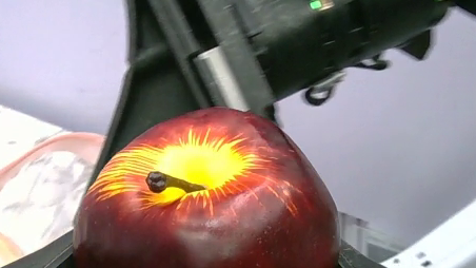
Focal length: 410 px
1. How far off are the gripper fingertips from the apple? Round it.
6cm
